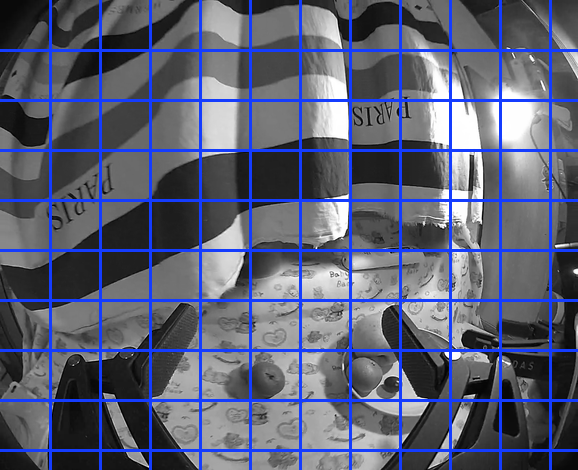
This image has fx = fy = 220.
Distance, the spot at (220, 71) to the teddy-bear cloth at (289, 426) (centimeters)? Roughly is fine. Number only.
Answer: 39
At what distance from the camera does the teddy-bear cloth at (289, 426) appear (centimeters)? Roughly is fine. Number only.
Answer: 20
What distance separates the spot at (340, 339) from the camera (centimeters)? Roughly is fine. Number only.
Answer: 33
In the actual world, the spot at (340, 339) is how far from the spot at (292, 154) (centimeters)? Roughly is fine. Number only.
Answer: 29
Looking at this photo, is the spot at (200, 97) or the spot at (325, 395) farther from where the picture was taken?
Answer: spot at (325, 395)
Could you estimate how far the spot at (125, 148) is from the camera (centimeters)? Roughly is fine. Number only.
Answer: 17
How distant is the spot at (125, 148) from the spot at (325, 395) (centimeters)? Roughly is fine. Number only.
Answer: 39
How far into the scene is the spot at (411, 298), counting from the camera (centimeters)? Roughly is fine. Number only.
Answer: 35
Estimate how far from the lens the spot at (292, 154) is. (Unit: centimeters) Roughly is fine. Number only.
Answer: 22
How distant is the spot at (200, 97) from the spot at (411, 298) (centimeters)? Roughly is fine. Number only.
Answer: 43
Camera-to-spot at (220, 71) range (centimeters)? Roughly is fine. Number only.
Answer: 16
